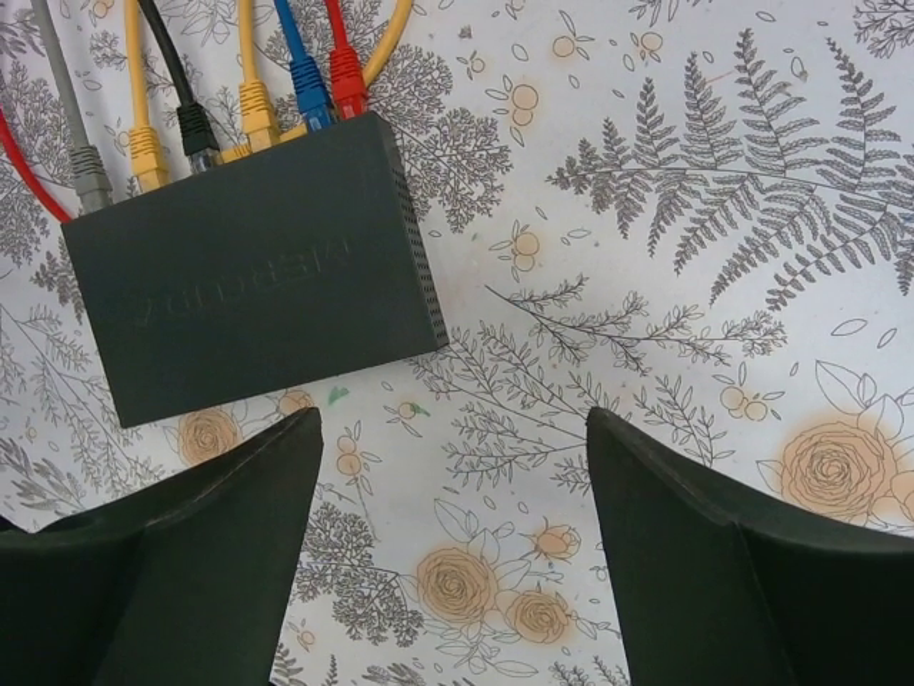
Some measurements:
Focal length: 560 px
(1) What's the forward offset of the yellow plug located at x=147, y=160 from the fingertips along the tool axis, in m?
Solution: About 0.146 metres.
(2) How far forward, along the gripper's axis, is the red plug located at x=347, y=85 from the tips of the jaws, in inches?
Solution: About 6.0 inches.
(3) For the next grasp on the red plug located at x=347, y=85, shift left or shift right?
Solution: Left.
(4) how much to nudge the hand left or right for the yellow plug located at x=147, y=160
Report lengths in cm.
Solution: Left: 14.0 centimetres.
